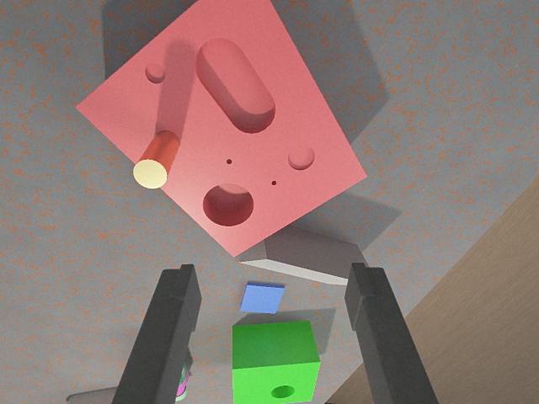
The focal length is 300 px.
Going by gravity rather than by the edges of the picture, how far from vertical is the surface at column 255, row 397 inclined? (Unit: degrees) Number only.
90
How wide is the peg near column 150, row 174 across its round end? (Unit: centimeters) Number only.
2.2
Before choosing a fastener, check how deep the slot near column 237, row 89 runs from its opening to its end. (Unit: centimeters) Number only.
1.4
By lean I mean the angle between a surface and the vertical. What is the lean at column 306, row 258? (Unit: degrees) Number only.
0
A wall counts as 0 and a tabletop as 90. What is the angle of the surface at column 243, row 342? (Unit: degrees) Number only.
0
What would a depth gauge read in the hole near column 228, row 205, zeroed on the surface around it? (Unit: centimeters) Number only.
2.9
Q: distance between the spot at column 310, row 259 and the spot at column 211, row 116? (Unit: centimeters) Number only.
20.3
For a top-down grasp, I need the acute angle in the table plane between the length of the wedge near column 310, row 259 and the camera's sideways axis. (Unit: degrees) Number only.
23
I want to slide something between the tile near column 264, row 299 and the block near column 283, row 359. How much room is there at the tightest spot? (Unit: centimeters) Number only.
3.4
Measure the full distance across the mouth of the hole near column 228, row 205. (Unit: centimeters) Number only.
5.1
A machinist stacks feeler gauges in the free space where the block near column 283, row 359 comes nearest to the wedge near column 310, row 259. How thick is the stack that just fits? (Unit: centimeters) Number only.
9.2
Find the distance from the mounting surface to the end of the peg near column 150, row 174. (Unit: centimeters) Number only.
6.3
